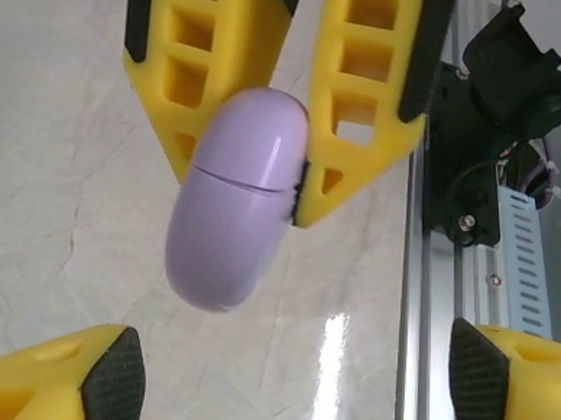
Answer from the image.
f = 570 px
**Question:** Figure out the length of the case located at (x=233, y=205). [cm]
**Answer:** 4.6

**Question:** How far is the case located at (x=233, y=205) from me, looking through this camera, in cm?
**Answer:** 10.4

